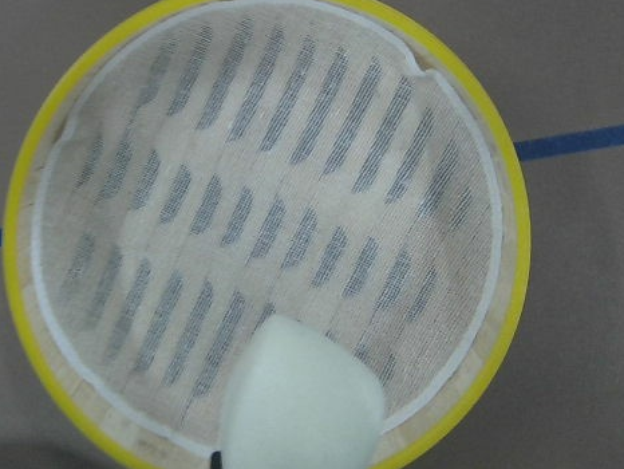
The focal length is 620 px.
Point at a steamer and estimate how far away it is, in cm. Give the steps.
Position in the image: (19, 217)
Opposite edges: (3, 224), (529, 224)
Size in the image = 529 − 3 = 526 px
True size ≈ 22.8 cm
Distance = focal length × true size ÷ size in the image = 620 × 22.8 ÷ 526 = 26.9 cm
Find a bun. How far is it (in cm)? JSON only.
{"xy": [305, 397], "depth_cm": 16.0}
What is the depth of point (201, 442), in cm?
29.6
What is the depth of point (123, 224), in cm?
30.3
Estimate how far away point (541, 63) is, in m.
0.303
